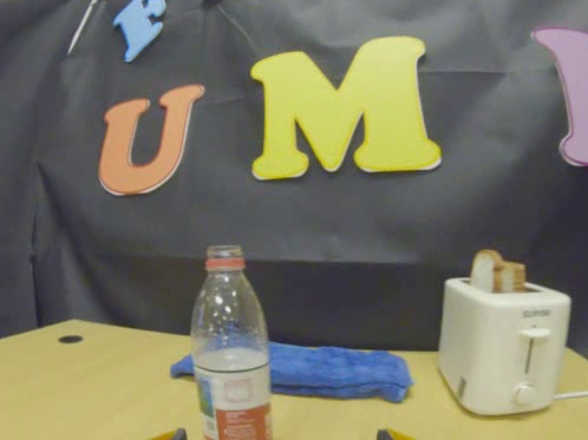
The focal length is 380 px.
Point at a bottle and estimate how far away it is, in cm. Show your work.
Pixel: (228, 327)
Edge pixels: (193, 367), (268, 361)
Size in the image = √((268 − 193)² + (367 − 361)²) = 75 px
Actual size ≈ 6.0 cm
Distance = focal length × actual size / size in the image = 380 × 6.0 / 75 = 30.4 cm
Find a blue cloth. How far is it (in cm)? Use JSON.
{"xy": [312, 370], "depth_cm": 54.3}
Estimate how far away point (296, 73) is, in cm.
66.7
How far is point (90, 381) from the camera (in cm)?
52.1
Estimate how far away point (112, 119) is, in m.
0.929
